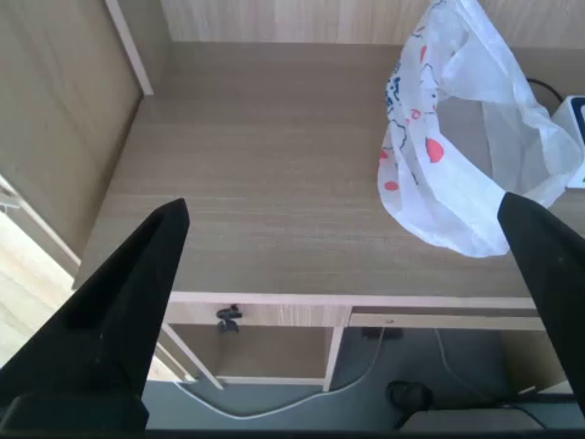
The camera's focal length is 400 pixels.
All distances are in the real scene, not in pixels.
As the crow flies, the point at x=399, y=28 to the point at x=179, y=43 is 0.366 m.
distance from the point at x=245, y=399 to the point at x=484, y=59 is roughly 0.898 m
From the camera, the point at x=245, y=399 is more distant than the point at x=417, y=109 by 0.565 m.
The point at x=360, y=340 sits 1.082 m from the camera.
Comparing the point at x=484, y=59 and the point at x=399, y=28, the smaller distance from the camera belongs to the point at x=484, y=59.
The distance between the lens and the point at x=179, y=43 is 0.695 m.
